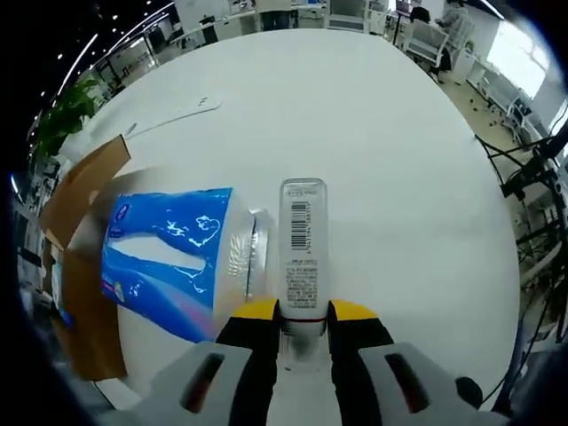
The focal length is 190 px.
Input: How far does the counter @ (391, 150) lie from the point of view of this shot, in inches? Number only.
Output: 7.4
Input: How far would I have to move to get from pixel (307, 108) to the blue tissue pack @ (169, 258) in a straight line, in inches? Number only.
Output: 9.1
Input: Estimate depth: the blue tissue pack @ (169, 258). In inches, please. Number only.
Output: 3.5
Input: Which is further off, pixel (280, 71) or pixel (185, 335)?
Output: pixel (280, 71)
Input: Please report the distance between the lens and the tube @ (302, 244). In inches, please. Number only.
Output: 3.9
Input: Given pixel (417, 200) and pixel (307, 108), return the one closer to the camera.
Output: pixel (417, 200)
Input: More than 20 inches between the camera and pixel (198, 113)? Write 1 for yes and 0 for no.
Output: 0
